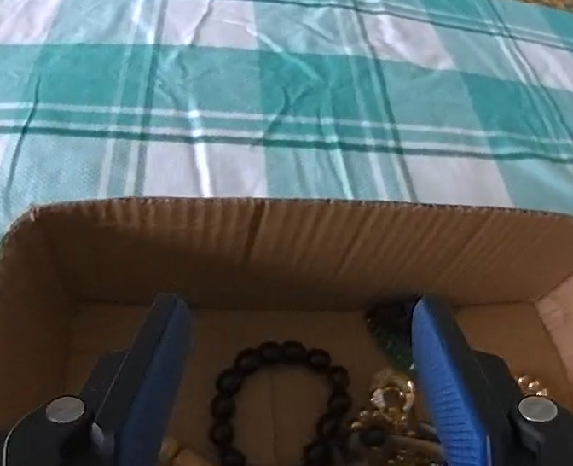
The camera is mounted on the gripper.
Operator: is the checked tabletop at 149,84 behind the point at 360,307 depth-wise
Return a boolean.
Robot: True
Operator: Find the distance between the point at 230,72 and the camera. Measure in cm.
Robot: 37.2 cm
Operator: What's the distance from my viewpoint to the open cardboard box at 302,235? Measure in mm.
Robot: 210 mm
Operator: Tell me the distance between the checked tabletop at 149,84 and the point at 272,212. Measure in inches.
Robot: 8.0 in
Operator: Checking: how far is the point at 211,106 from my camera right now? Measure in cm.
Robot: 35.1 cm
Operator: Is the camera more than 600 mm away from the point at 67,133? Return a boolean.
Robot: False
